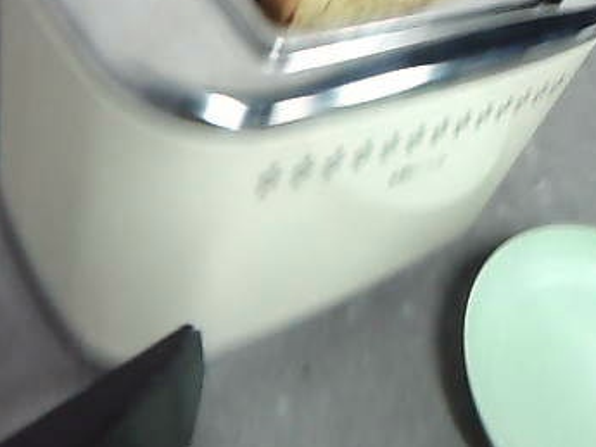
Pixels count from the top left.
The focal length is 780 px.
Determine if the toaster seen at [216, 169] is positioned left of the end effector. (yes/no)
yes
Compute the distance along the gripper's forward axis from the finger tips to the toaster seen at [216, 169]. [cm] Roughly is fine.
Around 13 cm forward.
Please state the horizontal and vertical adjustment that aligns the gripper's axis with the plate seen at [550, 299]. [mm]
It's 85 mm to the right and 185 mm down in the gripper's frame.
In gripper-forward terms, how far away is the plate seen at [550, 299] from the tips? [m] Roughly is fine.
Something like 0.32 m.
